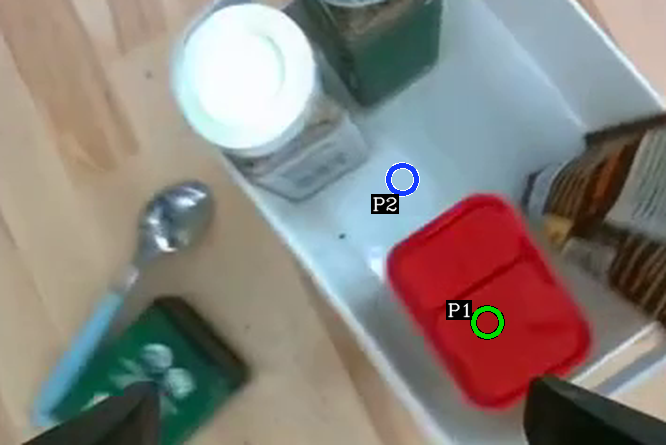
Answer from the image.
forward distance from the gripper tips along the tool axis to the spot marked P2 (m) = 0.19
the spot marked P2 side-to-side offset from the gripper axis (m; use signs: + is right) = +0.04
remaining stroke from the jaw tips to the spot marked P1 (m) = 0.09
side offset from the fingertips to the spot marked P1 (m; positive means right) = +0.05
